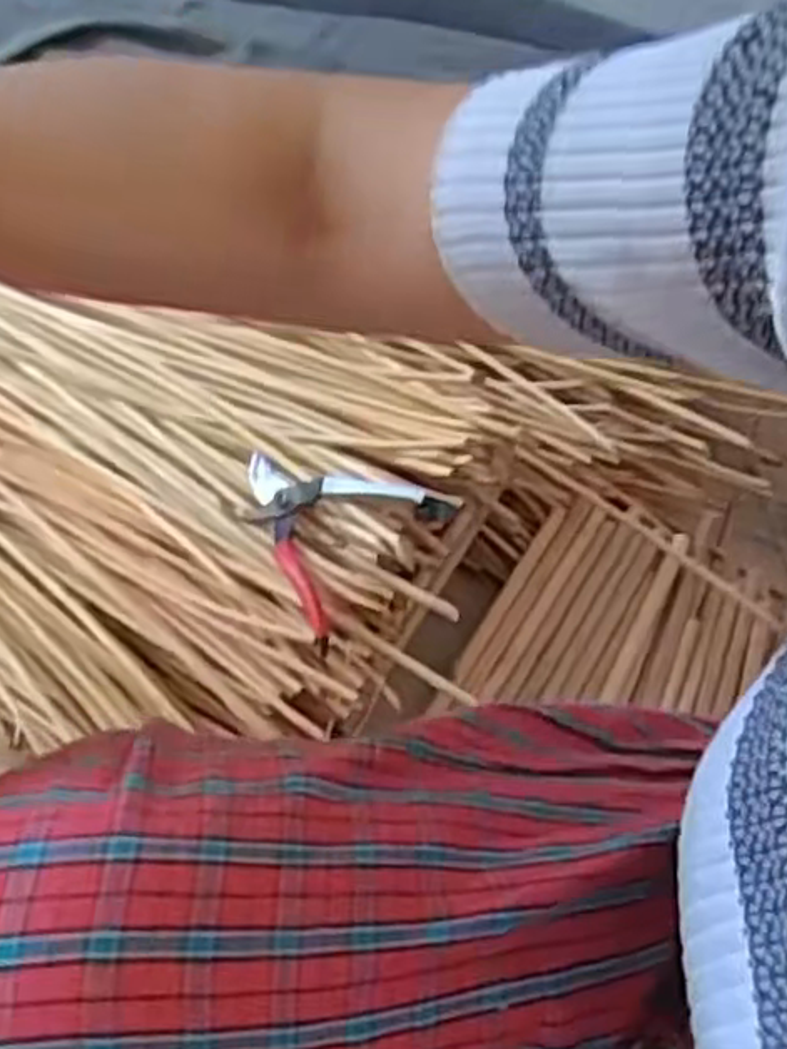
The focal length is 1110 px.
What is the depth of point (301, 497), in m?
0.890
